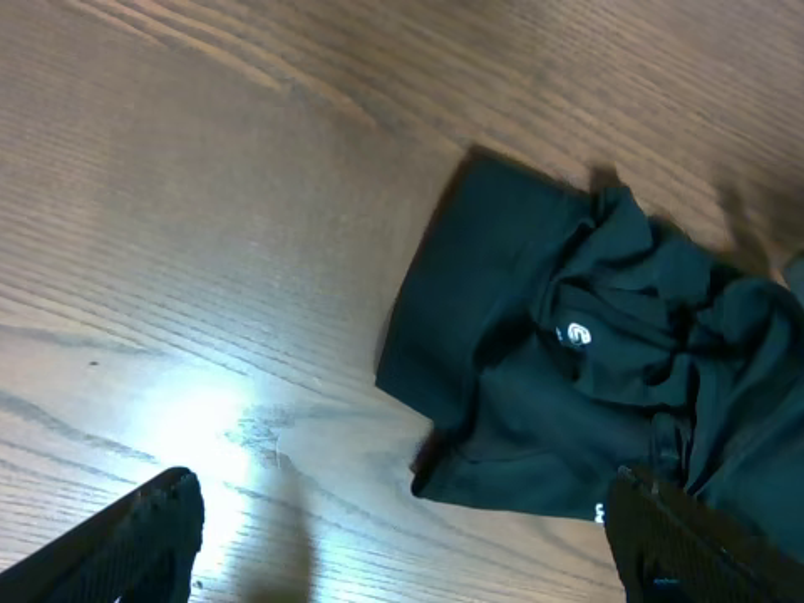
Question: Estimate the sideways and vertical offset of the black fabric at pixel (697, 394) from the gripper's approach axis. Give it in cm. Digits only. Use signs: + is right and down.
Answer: [20.7, 15.6]

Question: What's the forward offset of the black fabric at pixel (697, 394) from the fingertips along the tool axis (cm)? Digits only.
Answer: 24.6

